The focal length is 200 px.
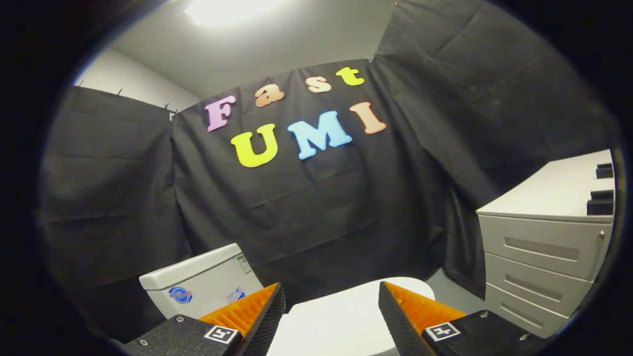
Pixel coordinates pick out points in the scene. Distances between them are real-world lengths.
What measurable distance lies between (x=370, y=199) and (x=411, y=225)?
325 mm

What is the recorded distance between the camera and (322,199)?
46.55 inches

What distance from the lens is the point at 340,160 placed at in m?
1.264

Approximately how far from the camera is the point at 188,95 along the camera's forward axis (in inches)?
90.05

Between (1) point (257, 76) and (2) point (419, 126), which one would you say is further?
(1) point (257, 76)

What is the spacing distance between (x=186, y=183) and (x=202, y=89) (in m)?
2.234

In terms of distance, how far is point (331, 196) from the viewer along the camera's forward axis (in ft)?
3.888

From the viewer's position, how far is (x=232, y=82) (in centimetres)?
254.4

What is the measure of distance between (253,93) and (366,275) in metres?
1.818

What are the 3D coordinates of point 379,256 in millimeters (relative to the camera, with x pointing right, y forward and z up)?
(373, 1054, -525)

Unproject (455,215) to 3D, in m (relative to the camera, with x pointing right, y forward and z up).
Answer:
(0.821, 0.964, -0.234)

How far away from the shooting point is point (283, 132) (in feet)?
4.521

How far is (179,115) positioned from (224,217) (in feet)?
4.004

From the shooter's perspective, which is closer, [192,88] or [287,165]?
[287,165]

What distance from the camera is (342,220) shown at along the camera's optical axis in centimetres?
113.0

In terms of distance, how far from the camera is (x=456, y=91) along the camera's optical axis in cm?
79.8

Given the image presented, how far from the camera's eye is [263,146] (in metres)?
1.346

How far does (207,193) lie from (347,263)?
103.5 cm

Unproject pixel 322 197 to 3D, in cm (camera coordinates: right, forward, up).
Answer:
(3.6, 118.7, -13.3)

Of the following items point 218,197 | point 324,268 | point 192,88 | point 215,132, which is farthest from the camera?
point 192,88

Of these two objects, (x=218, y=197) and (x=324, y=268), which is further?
(x=218, y=197)

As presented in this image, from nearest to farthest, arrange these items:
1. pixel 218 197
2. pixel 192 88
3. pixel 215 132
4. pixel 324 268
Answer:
pixel 324 268
pixel 218 197
pixel 215 132
pixel 192 88

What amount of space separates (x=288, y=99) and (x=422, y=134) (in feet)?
3.426
